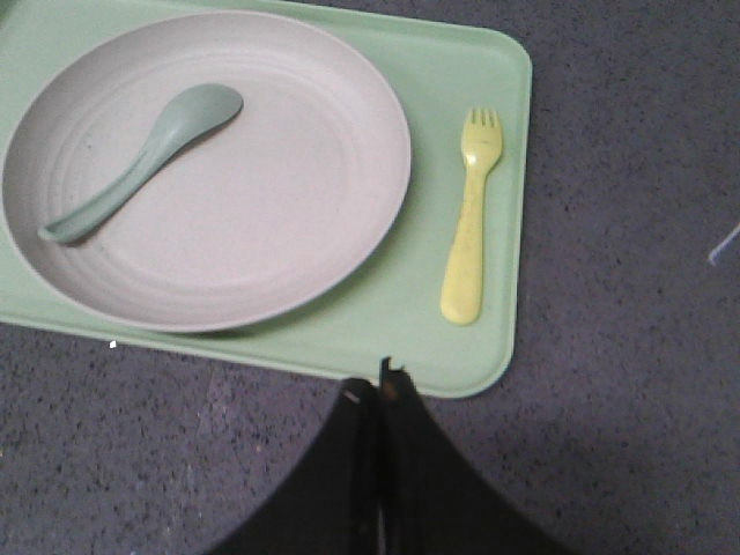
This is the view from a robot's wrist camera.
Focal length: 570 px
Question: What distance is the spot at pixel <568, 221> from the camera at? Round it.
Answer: 0.34 meters

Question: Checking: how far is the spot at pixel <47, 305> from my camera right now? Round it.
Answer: 0.31 meters

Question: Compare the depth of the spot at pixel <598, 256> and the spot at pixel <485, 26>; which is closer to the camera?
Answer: the spot at pixel <598, 256>

